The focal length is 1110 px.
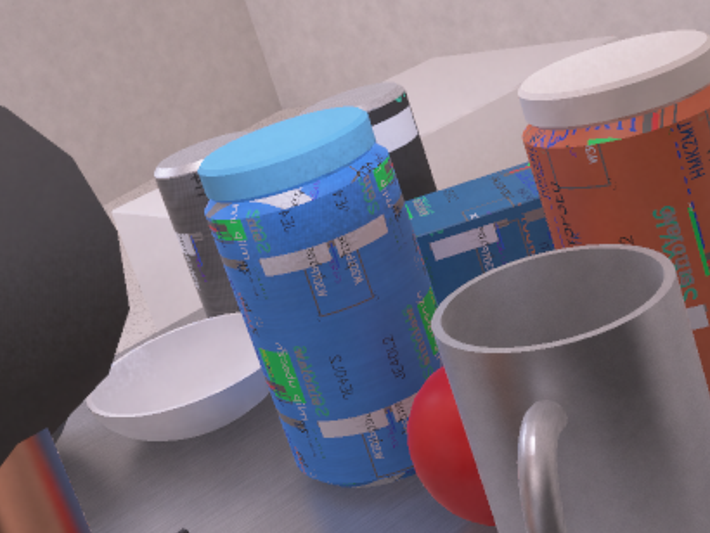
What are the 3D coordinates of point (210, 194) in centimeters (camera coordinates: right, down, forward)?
(-6.0, -3.0, 45.5)

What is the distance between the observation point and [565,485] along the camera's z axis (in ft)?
1.062

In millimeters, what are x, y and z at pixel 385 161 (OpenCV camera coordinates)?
(12, -43, 458)

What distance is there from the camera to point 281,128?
483 mm

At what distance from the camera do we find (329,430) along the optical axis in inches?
18.44

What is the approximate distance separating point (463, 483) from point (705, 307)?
0.375 feet

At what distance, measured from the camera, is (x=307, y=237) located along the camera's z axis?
43.8 cm

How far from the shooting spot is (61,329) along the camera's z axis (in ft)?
0.872

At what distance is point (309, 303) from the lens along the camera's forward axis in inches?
17.61

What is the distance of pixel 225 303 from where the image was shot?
25.33 inches

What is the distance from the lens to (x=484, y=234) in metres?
0.575

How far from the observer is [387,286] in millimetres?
454

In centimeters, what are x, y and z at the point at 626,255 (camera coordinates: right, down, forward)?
(8.3, -0.4, 35.7)

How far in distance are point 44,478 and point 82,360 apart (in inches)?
1.20
